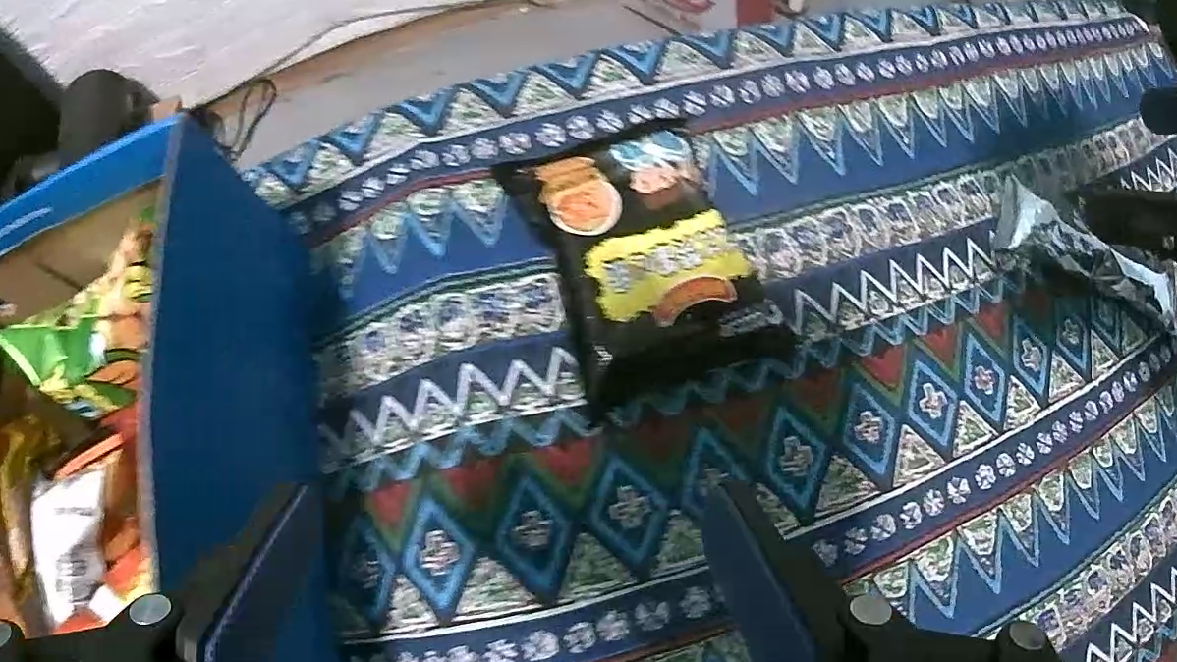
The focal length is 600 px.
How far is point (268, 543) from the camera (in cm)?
8.6
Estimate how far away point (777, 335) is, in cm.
22.0
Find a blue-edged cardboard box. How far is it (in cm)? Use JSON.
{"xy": [230, 365], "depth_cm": 18.6}
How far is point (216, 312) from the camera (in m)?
0.183
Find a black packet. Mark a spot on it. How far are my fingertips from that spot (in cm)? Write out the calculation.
Where the fingertips would meet: pixel (506, 481), depth ≈ 13.1 cm
Black packet: pixel (661, 295), depth ≈ 21.2 cm
Ahead = object depth - fingertip depth = 21.2 - 13.1 = 8.1 cm
Right of the fingertips ≈ 5.6 cm
Down from the fingertips ≈ -4.5 cm
Straight-line distance = √(ahead² + right² + down²) = √(8.1² + 5.6² + (-4.5)²) = 10.8 cm
